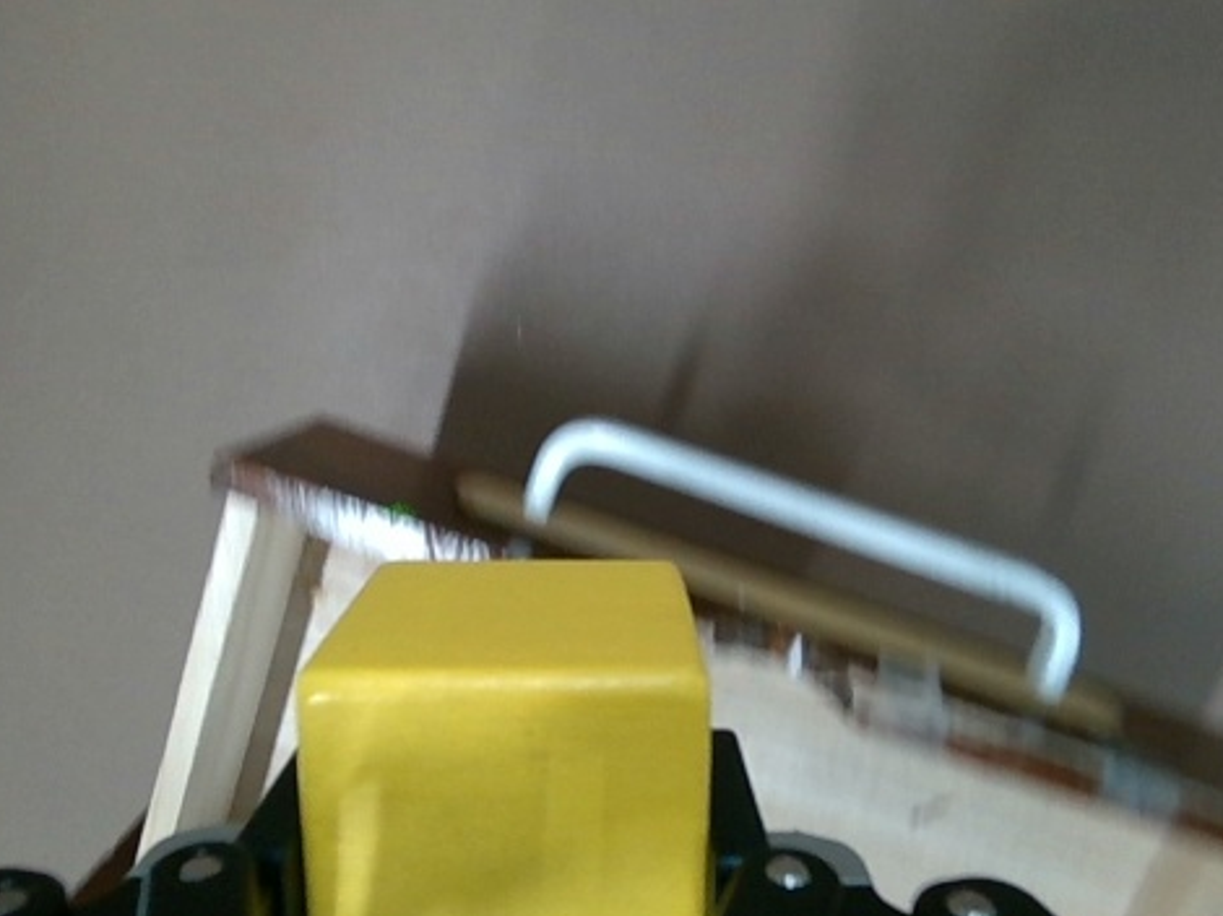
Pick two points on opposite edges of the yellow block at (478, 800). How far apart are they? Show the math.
Real size ≈ 5.3 cm
Endpoints: (300, 800), (709, 800)
Size in pixels = 709 - 300 = 409 px
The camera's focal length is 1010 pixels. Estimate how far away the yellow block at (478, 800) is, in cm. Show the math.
Depth = focal length * real size / size in pixels = 1010 * 5.3 / 409 = 13.1 cm
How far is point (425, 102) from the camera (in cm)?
42.0
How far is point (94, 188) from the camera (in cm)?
44.6
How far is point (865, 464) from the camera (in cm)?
43.1
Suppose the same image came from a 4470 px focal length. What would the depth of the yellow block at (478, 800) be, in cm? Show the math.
Depth = focal length * real size / size in pixels = 4470 * 5.3 / 409 = 57.9 cm
